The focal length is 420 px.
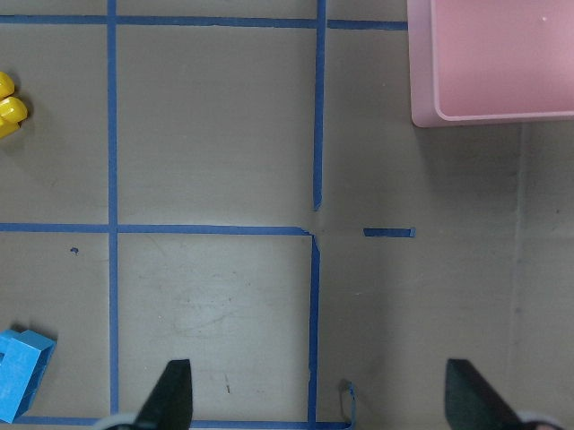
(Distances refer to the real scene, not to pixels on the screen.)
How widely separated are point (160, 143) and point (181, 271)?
15.3 centimetres

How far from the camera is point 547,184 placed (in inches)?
19.31

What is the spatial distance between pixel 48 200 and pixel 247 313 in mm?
270

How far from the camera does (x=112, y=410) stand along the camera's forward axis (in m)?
0.508

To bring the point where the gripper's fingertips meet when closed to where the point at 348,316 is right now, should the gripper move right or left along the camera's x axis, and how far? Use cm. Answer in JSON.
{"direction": "right", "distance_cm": 5.9}

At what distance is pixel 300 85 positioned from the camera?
48.1cm

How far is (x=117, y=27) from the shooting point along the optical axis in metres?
0.476

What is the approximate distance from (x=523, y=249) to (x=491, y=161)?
112 mm

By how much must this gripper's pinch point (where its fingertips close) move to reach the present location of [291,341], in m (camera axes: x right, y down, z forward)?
(-0.010, 0.094, 0.342)

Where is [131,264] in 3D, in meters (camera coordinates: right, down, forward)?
(-0.188, 0.057, 0.495)

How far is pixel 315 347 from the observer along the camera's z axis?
50.3 centimetres

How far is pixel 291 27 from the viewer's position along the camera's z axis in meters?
0.477

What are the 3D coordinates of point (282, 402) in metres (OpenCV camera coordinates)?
(-0.008, 0.227, 0.508)

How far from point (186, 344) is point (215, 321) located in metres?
0.045

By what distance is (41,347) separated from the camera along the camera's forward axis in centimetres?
48.1

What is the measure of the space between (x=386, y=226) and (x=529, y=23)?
0.930 ft

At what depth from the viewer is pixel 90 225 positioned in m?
0.492

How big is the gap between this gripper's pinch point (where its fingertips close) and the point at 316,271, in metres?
0.337

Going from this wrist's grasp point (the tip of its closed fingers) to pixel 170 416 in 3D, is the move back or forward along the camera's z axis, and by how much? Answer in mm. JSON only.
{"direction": "back", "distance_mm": 41}

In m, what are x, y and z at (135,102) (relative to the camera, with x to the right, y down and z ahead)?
(-0.178, -0.133, 0.482)

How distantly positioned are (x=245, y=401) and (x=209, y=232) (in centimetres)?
21.2

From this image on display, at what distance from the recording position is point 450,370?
0.142m
